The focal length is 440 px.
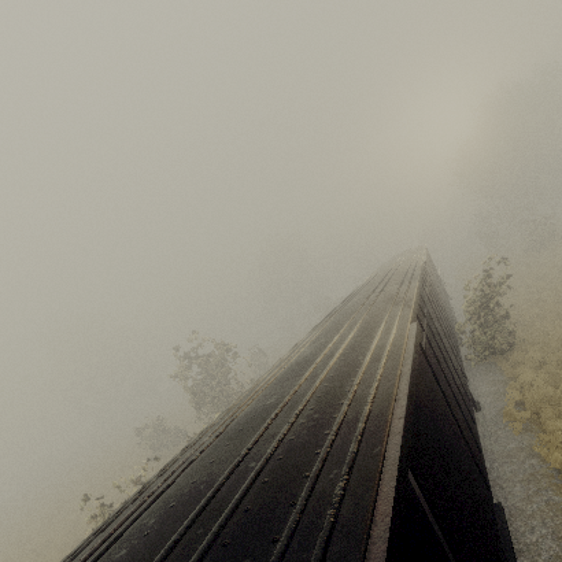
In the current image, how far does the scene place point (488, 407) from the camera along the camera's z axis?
13.1 meters

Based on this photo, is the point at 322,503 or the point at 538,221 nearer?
the point at 322,503

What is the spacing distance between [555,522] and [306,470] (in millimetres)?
7454

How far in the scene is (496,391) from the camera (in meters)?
14.0

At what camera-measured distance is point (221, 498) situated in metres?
3.13

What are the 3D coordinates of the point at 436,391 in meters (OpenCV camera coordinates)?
(2.50, 1.77, 6.59)

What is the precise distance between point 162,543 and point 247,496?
611 millimetres

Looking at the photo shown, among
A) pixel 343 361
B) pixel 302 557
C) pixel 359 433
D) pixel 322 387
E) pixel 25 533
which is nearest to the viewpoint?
pixel 302 557

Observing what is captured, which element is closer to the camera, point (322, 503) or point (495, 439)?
point (322, 503)

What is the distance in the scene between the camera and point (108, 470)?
3493 centimetres

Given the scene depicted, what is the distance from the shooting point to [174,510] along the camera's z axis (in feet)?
10.8

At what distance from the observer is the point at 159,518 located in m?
3.26

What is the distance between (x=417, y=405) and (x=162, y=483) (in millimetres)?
2845

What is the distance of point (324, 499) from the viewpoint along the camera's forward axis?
262cm

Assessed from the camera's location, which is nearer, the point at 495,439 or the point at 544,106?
the point at 495,439

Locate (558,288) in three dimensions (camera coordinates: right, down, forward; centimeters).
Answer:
(1514, 40, 2232)

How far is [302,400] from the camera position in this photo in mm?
4740

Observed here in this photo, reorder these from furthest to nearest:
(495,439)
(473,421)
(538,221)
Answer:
1. (538,221)
2. (495,439)
3. (473,421)

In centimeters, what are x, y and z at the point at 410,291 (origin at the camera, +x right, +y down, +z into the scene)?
(313, 27, 1026)

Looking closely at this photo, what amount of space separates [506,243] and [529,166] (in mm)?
7765
